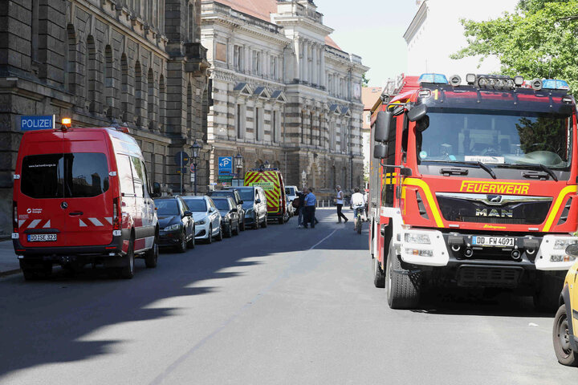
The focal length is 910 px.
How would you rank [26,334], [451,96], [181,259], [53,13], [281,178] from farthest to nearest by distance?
[281,178] > [53,13] > [181,259] > [451,96] > [26,334]

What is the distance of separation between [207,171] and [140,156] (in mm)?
37135

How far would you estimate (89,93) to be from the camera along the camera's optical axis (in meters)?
35.2

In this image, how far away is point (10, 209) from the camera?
25.0 m

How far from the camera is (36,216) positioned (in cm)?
1553

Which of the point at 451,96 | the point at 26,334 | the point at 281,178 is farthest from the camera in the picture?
the point at 281,178

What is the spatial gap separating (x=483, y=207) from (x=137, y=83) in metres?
33.2

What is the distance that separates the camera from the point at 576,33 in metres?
28.3

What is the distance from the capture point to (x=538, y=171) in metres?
11.1

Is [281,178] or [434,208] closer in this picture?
[434,208]

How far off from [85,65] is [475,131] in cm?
2531

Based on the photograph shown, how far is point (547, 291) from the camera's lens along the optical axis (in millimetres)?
11727

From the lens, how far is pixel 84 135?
15.5 m

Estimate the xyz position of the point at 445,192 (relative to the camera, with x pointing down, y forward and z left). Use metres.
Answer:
(0.00, 11.00, -1.90)

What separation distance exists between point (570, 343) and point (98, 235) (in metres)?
9.56

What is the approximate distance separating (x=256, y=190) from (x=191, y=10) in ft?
47.7

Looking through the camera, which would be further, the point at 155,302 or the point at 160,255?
the point at 160,255

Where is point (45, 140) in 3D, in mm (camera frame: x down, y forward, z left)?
(-889, 15562, 4185)

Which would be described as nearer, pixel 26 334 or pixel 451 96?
pixel 26 334

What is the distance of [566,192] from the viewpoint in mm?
11070

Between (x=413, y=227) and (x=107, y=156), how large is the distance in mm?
6353

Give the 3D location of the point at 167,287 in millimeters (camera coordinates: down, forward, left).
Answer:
(1538, 14648, 1966)

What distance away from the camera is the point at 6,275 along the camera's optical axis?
56.0ft
